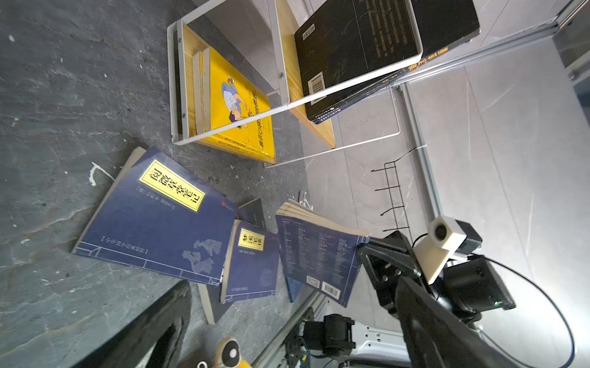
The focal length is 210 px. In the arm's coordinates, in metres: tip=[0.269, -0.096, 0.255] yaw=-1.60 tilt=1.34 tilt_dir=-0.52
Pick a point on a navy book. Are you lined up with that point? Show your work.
Navy book: pixel (160, 224)
Going straight down, the gripper lands at: (47, 307)
Error right in the image ≈ 0.062 m
Error up in the image ≈ 0.090 m
Image right, in the arm's axes = (cos(yaw), sin(yaw)) = (cos(-1.60), sin(-1.60)) = (-0.029, -1.000)
Image up, in the arm's axes = (-sin(yaw), cos(yaw)) = (1.000, -0.029)
Move = error right × image right + error up × image up = 0.062 × (-0.029, -1.000) + 0.090 × (1.000, -0.029) = (0.088, -0.065) m
Goal = tip + move = (0.269, -0.096) + (0.088, -0.065) = (0.357, -0.161) m
Length of the move = √(0.088² + (-0.065)²) = 0.109 m
Lined up (within 0.02 m)? 0.109 ≥ 0.02, so no
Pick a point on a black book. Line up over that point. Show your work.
Black book: pixel (447, 19)
Going straight down, the gripper lands at: (47, 307)
Error right in the image ≈ 0.065 m
Error up in the image ≈ 0.231 m
Image right, in the arm's axes = (cos(yaw), sin(yaw)) = (cos(-1.60), sin(-1.60)) = (-0.029, -1.000)
Image up, in the arm's axes = (-sin(yaw), cos(yaw)) = (1.000, -0.029)
Move = error right × image right + error up × image up = 0.065 × (-0.029, -1.000) + 0.231 × (1.000, -0.029) = (0.229, -0.072) m
Goal = tip + move = (0.269, -0.096) + (0.229, -0.072) = (0.498, -0.168) m
Length of the move = √(0.229² + (-0.072)²) = 0.240 m
Already lined up (within 0.02 m)? 0.240 ≥ 0.02, so no
